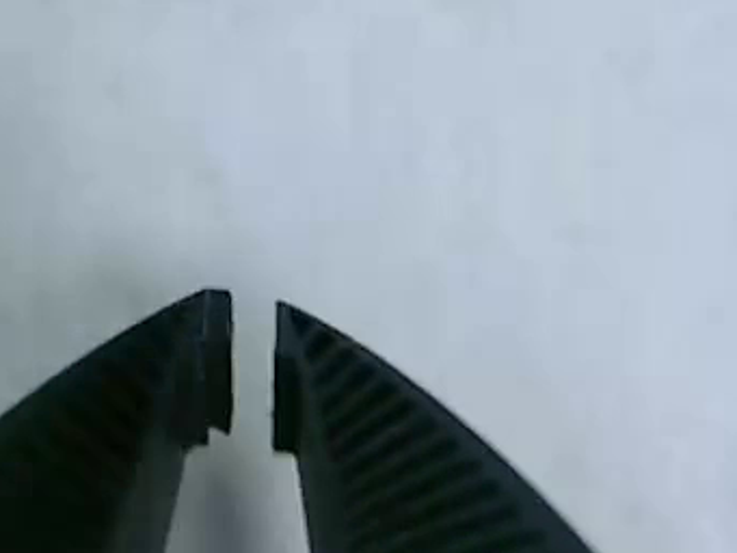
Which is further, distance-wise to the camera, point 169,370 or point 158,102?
point 158,102

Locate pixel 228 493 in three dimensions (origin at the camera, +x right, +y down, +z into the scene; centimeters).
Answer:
(-2.3, 3.5, 15.9)

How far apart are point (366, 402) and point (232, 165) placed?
6.4 cm

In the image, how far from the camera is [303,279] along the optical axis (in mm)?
160

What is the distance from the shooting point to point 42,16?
0.568 feet

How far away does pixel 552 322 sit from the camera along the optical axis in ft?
0.510

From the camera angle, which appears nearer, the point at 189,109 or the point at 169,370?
the point at 169,370

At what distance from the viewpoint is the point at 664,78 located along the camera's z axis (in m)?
0.164

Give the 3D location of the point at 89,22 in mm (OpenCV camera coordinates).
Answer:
(-51, -46, 172)

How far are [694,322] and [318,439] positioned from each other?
7.6cm

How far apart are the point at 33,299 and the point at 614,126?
10.1cm

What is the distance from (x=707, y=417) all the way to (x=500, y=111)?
6.1 centimetres

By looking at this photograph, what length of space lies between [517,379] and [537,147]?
0.126 feet

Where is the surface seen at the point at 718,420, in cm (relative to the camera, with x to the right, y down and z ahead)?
(5.7, 2.3, 16.8)

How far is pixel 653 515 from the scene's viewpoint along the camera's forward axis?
16.7cm

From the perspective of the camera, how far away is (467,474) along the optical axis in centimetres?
10.4

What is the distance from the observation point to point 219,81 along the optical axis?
16.7 cm

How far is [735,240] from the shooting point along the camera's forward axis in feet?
0.529

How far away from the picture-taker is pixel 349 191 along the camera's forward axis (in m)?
0.162

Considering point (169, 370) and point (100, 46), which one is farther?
point (100, 46)

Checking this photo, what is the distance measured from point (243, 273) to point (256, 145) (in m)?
0.022
